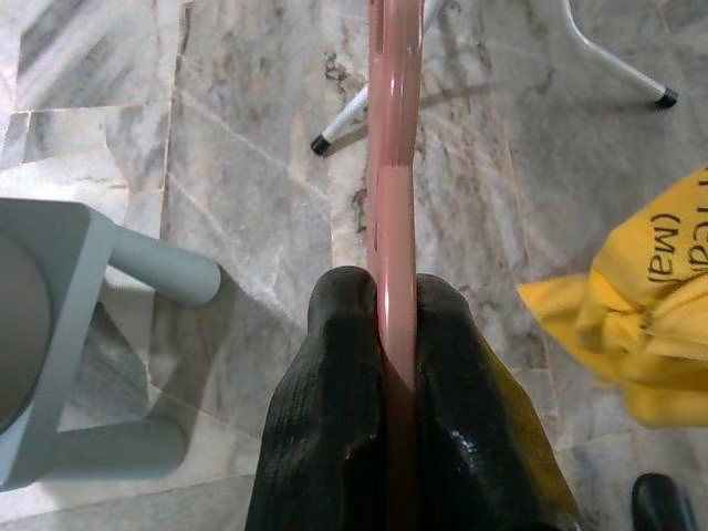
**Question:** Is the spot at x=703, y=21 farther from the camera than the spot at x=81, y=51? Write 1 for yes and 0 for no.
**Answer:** 0

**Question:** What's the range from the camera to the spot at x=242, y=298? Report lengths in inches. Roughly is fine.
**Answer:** 31 inches

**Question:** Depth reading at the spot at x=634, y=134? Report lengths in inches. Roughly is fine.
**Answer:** 31 inches

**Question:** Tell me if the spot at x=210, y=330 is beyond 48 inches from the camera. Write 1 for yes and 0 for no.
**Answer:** 0

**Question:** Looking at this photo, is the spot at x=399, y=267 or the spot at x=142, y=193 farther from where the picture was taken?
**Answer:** the spot at x=142, y=193

